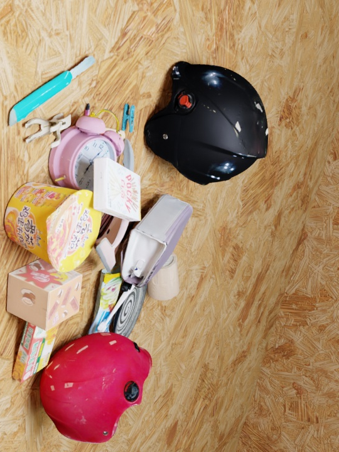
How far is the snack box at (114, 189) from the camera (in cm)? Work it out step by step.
Edge pixels: (115, 161), (115, 217)
Actual size across the line of sight ≈ 9.6 cm
Apparent size = 217 - 161 = 56 px
Focal length ≈ 580 px
Depth = focal length × actual size / apparent size = 580 × 9.6 / 56 = 99.4 cm
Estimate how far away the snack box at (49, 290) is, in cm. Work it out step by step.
Edge pixels: (6, 294), (80, 294)
Actual size across the line of sight ≈ 13.0 cm
Apparent size = 80 - 6 = 74 px
Depth = focal length × actual size / apparent size = 580 × 13.0 / 74 = 101.9 cm
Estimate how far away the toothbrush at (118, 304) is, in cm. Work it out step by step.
Edge pixels: (131, 284), (100, 332)
Actual size across the line of sight ≈ 12.6 cm
Apparent size = √((131 - 100)² + (332 - 284)²) = 57 px
Depth = focal length × actual size / apparent size = 580 × 12.6 / 57 = 128.2 cm
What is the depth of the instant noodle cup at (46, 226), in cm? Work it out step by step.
Edge pixels: (3, 226), (100, 226)
Actual size across the line of sight ≈ 15.8 cm
Apparent size = 100 - 3 = 97 px
Depth = focal length × actual size / apparent size = 580 × 15.8 / 97 = 94.5 cm
